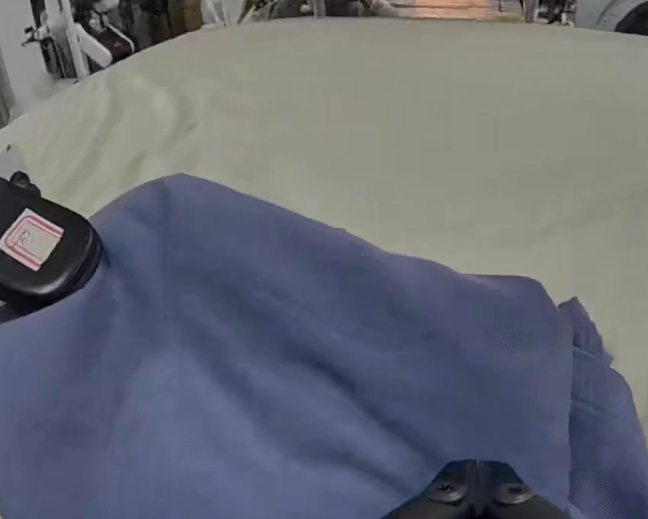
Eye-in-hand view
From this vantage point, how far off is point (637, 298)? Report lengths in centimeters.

The camera is 15.5 cm from point (637, 298).

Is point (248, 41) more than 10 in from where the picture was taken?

yes

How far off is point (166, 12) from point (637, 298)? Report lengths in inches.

My estimate is 200.0 in.

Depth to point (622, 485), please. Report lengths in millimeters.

It's roughly 95 mm from the lens.

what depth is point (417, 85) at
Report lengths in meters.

Somewhere near 0.409 m.

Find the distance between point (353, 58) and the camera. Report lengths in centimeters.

Its depth is about 54.5 cm.

